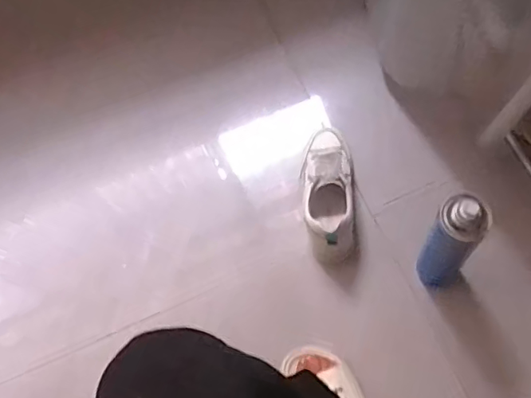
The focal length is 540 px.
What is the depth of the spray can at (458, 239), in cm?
73.0
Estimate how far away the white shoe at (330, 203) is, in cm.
85.1
